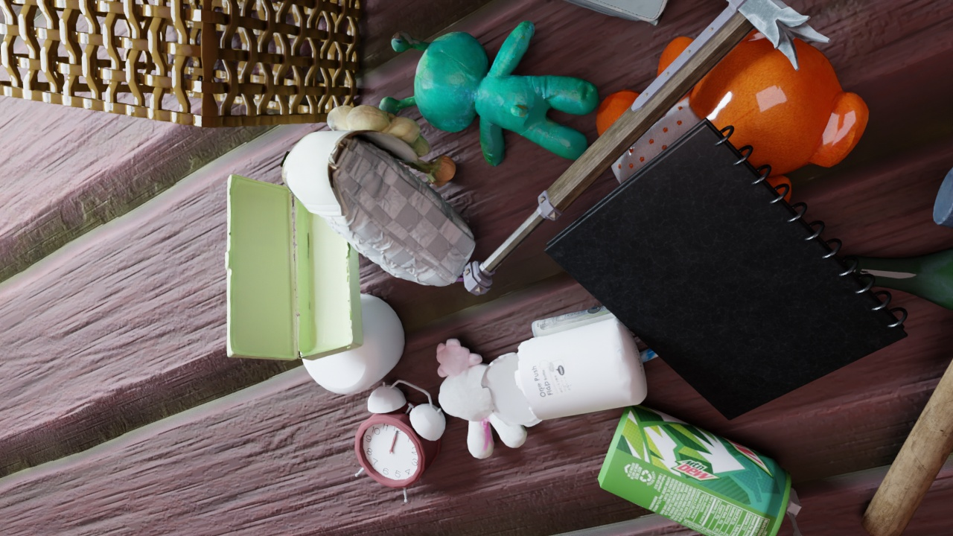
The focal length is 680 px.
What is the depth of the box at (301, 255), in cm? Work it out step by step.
Edges: (284, 185), (284, 360)
True size ≈ 16.9 cm
Size in pixels = 360 - 185 = 175 px
Distance from the camera = focal length × true size / size in pixels = 680 × 16.9 / 175 = 65.7 cm
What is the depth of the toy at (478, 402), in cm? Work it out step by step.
Edges: (449, 339), (510, 447)
True size ≈ 12.4 cm
Size in pixels = √((510 - 449)² + (447 - 339)²) = 124 px
Distance from the camera = focal length × true size / size in pixels = 680 × 12.4 / 124 = 68.0 cm
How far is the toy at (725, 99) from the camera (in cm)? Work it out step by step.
Edges: (619, 182), (841, 85)
True size ≈ 18.7 cm
Size in pixels = √((841 - 619)² + (182 - 85)²) = 242 px
Distance from the camera = focal length × true size / size in pixels = 680 × 18.7 / 242 = 52.5 cm
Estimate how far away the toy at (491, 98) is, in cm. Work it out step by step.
Edges: (378, 107), (598, 91)
True size ≈ 19.0 cm
Size in pixels = √((598 - 378)² + (107 - 91)²) = 221 px
Distance from the camera = focal length × true size / size in pixels = 680 × 19.0 / 221 = 58.5 cm
